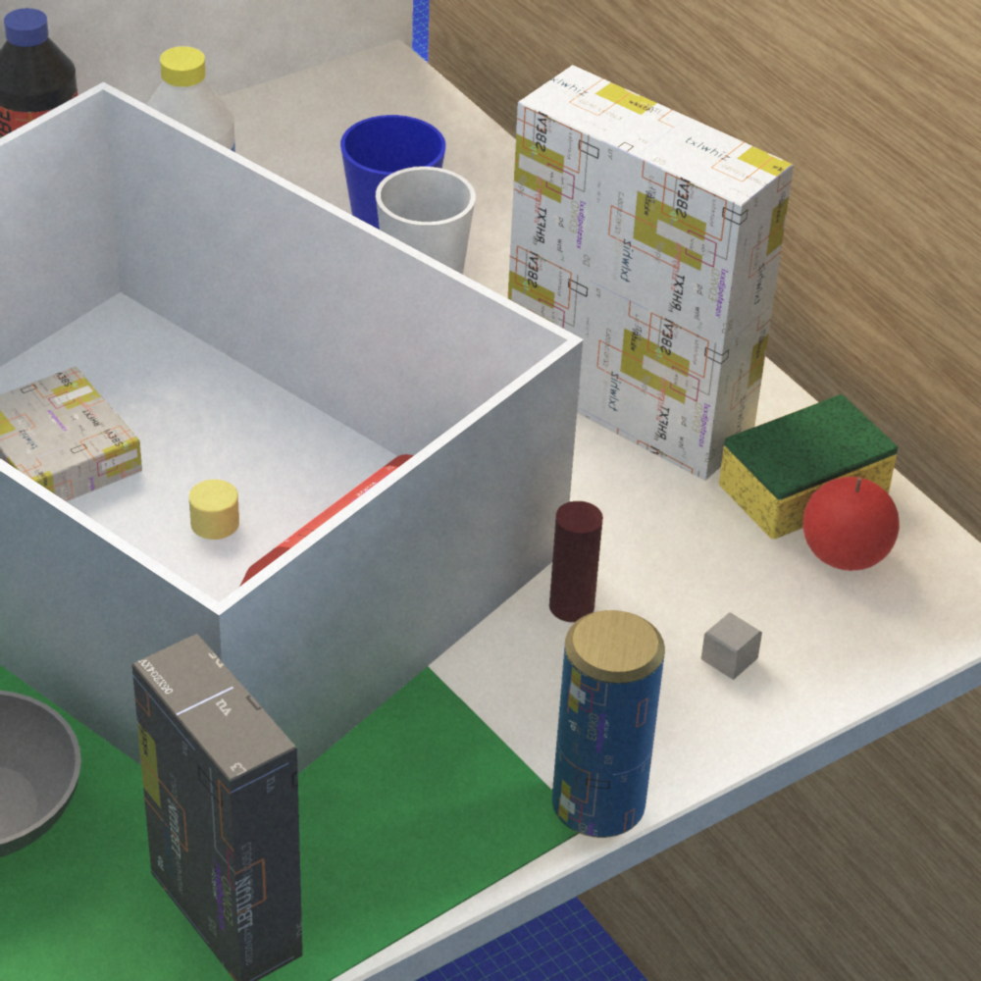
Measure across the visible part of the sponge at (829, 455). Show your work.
Real span: about 10.6 cm
Edge pixels: (731, 496), (884, 433)
Span in pixels = sqrt((884 - 731)^2 + (496 - 433)^2) = 165 px
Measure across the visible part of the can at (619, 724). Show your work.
Real span: about 5.2 cm
Edge pixels: (558, 719), (655, 727)
Span in pixels = sqrt((655 - 558)^2 + (727 - 719)^2) = 97 px
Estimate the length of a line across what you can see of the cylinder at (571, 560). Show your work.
Real span: about 2.8 cm
Edge pixels: (552, 559), (598, 563)
Span in pixels = sqrt((598 - 552)^2 + (563 - 559)^2) = 46 px
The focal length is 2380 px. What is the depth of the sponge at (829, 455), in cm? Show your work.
Distance = focal length * real span / span in pixels = 2380 * 10.6 / 165 = 152.9 cm
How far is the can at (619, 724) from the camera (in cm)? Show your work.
Distance = focal length * real span / span in pixels = 2380 * 5.2 / 97 = 127.6 cm
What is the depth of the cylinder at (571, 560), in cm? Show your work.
Distance = focal length * real span / span in pixels = 2380 * 2.8 / 46 = 144.9 cm
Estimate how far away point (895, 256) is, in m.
1.552
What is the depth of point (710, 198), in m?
1.414
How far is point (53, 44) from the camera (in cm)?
168.8
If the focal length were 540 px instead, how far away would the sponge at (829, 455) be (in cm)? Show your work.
Distance = focal length * real span / span in pixels = 540 * 10.6 / 165 = 34.7 cm
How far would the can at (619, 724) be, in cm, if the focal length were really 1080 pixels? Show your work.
Distance = focal length * real span / span in pixels = 1080 * 5.2 / 97 = 57.9 cm
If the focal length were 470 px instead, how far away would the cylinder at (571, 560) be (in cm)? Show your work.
Distance = focal length * real span / span in pixels = 470 * 2.8 / 46 = 28.6 cm
